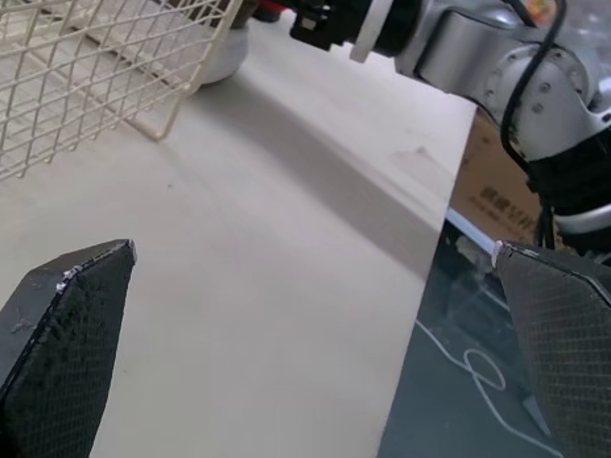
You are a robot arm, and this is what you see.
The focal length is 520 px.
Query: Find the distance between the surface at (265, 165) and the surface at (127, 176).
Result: 9.7 cm
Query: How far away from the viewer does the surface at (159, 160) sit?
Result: 26.9 cm
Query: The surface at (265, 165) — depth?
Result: 32.0 cm
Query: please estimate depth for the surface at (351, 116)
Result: 44.2 cm
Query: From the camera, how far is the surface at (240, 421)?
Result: 19.0 cm
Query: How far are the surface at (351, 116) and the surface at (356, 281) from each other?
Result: 19.7 cm
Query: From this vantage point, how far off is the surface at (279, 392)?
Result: 20.9 cm
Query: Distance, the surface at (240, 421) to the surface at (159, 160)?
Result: 14.3 cm
